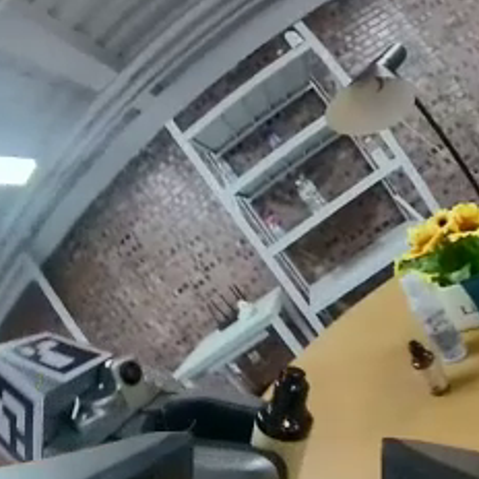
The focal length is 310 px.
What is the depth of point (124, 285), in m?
2.77
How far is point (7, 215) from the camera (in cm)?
235.5
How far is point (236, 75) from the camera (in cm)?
219.4
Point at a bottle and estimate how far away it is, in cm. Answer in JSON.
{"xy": [283, 422], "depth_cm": 14.9}
